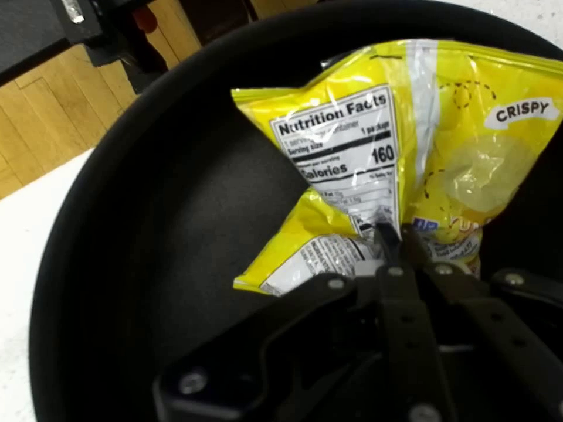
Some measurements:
How far is the point at column 36, row 394 from me, looking through this camera? (Unit: m) -> 0.171 metres.
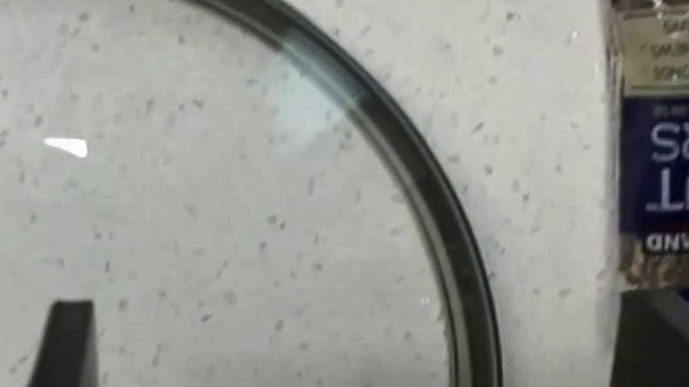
How far is the point at column 328, row 281 from me, looking through this camera? (Unit: m) -> 0.289 metres.
